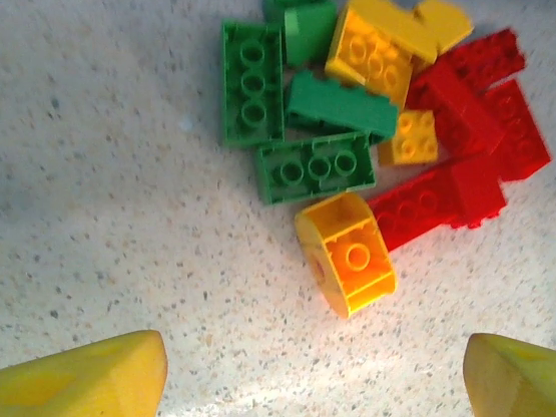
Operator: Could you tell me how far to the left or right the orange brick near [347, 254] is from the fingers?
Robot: Right: 1.6 centimeters.
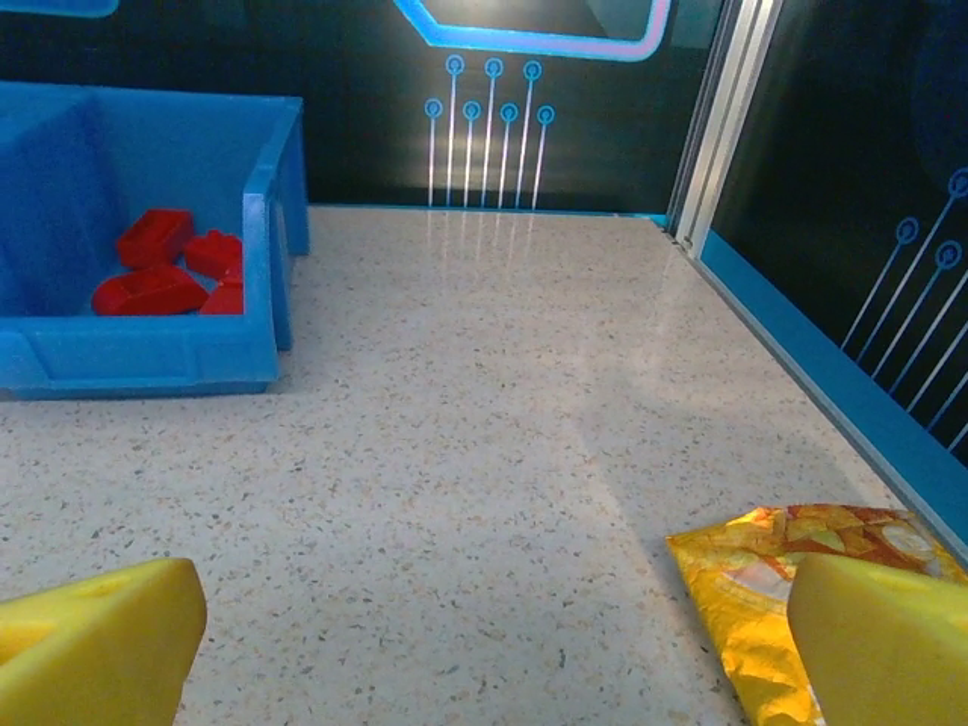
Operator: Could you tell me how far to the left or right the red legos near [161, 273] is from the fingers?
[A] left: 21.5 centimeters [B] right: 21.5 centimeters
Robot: A
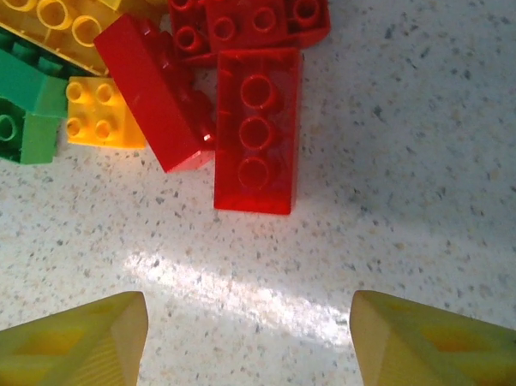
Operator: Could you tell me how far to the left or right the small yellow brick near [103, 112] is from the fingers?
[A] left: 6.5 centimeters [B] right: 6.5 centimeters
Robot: A
